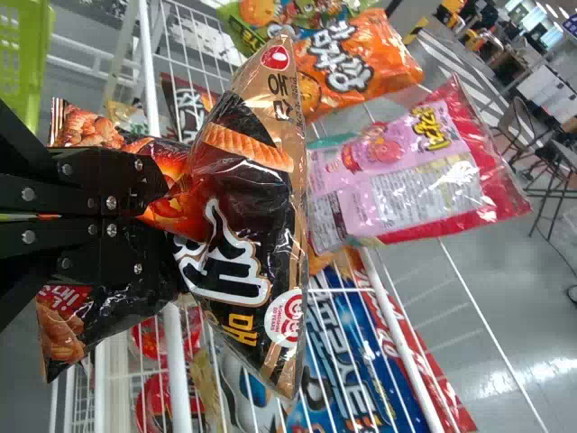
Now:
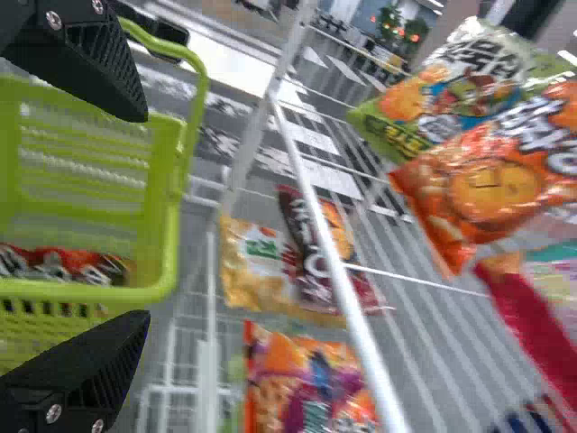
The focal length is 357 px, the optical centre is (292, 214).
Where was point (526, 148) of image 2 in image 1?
[320, 65]
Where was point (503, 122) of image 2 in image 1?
[316, 40]
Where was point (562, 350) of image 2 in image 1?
hidden
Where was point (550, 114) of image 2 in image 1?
[342, 39]
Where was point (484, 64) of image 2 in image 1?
out of view
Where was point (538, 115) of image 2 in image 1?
[335, 39]
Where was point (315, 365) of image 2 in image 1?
hidden
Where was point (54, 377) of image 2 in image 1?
on the gripper
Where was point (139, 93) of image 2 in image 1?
moved
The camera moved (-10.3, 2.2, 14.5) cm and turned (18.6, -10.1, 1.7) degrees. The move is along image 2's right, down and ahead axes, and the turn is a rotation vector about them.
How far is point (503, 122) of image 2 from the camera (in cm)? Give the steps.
In image 1: (316, 40)
Lens distortion: small
Without the rotation = (316, 40) rotated by (-18.6, 10.1, -1.7) degrees = (372, 164)
Shift in x = 372 − 503 = -131 px
Pixels from centre = 372 − 292 = 80 px
Depth = (focal length × move right − pixels from centre × move ahead) / shift = (357 × (-10.3) − 80 × 14.5) / (-131) = (-3677.1 − 1160) / (-131) = -4837.1 / (-131) = 36.9 cm
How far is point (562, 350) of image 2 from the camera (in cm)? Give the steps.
In image 1: hidden, so can't triangulate
Estimated depth ≈ 23.4 cm
